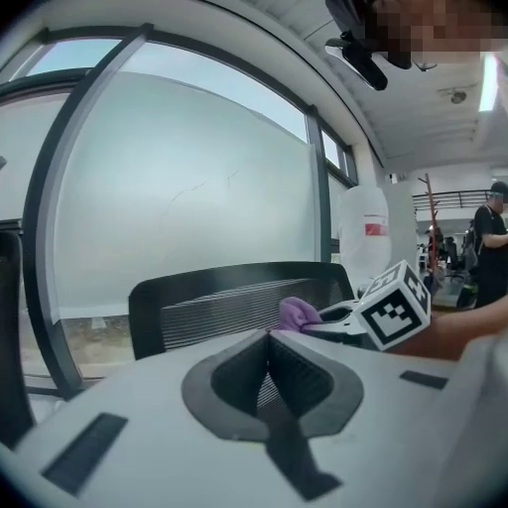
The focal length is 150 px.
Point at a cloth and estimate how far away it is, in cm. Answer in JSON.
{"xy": [297, 313], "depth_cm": 26.1}
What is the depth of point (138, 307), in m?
0.155
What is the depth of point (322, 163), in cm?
124.1
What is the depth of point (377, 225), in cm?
62.5
